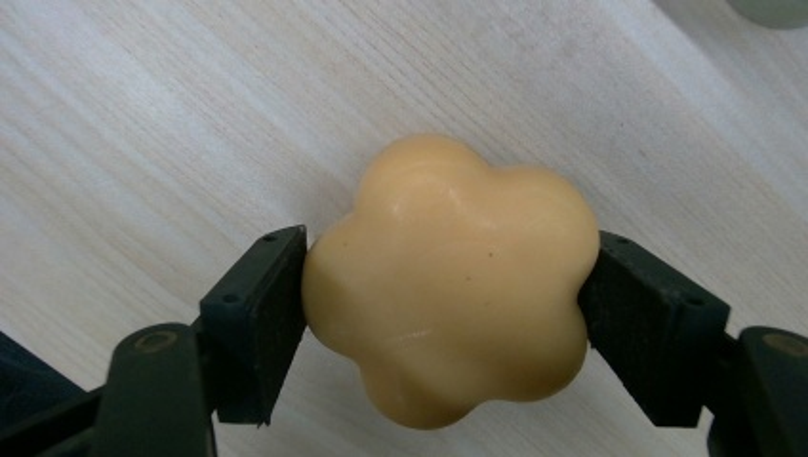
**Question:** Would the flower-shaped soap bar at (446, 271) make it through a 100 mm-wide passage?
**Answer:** Yes

